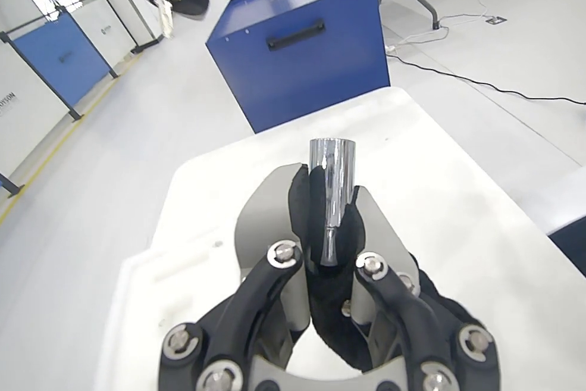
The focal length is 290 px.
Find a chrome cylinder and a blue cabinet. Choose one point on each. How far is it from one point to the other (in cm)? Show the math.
Chrome cylinder: pixel (329, 184), depth ≈ 11.7 cm
Blue cabinet: pixel (301, 53), depth ≈ 68.3 cm
Difference across the image ≈ 34.4 cm
Depth difference = 68.3 - 11.7 = 56.6 cm
Distance = √(difference across the image² + depth difference²) = √(34.4² + 56.6²) = 66.2 cm
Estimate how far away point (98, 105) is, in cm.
363.9
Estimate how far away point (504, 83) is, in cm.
161.0
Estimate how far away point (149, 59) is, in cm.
461.0
